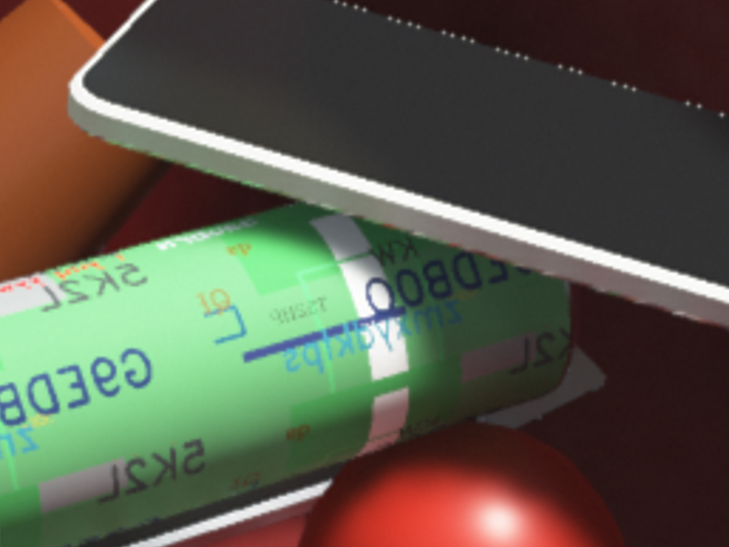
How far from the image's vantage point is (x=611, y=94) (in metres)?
0.527

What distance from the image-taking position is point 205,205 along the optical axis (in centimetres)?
72.6

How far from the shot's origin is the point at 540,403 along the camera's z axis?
0.663m

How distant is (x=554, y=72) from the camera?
531 millimetres

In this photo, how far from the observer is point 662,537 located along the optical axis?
625mm

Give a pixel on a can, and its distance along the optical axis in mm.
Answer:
(202, 375), 467 mm

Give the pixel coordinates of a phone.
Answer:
(489,154)
